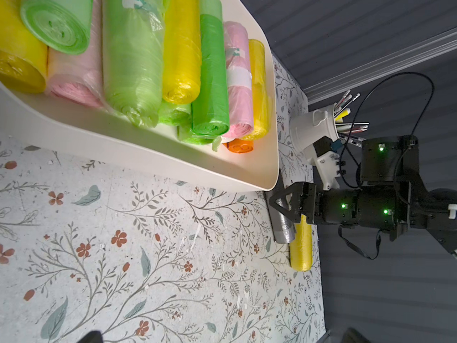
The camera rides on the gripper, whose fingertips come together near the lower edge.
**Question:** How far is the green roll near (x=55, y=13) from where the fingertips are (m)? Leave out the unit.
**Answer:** 0.210

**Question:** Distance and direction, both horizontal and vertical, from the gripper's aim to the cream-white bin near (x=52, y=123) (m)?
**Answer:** 0.102 to the left; 0.064 up

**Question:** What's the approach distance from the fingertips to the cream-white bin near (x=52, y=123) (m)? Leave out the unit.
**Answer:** 0.090

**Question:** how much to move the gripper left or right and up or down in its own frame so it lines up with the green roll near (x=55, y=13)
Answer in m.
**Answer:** 0.108 to the left; 0.122 up

